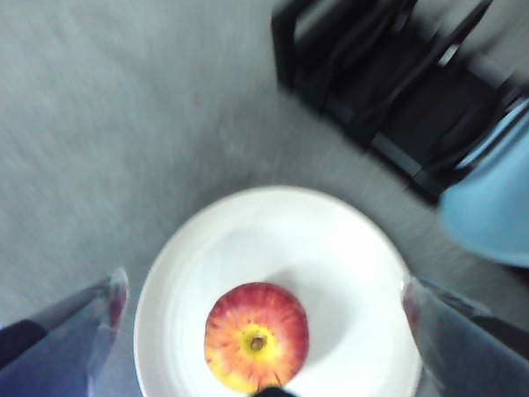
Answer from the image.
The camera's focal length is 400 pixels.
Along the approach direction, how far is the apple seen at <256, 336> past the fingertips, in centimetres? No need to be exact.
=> That'd be 8 cm.
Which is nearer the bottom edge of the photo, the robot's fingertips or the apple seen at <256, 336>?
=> The apple seen at <256, 336> is closer to the bottom edge than the robot's fingertips.
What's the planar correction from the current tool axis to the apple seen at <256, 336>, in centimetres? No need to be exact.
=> It's 1 cm left and 8 cm down in the gripper's frame.
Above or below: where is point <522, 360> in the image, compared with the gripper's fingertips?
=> In the image, point <522, 360> is below the gripper's fingertips.
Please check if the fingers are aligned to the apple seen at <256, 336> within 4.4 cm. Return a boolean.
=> False
